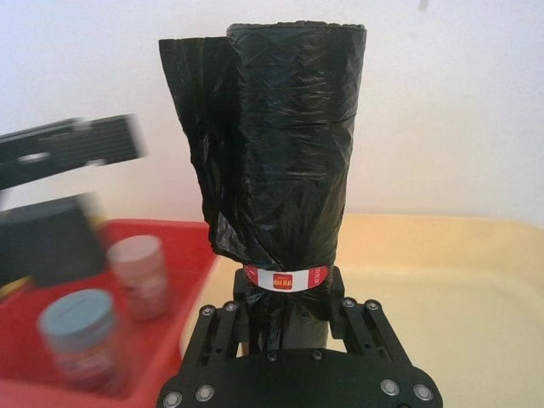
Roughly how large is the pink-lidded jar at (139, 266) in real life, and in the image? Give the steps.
Real size ≈ 9.0 cm
Endpoints: (130, 237), (156, 316)
Size in pixels = √((156 − 130)² + (316 − 237)²) = 83 px
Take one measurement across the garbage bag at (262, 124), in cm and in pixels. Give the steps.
Real size ≈ 8.9 cm
Endpoints: (262, 25), (262, 268)
Size in pixels = 268 − 25 = 243 px
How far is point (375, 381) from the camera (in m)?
0.100
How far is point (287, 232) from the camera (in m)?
0.129
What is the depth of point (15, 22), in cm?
44.0
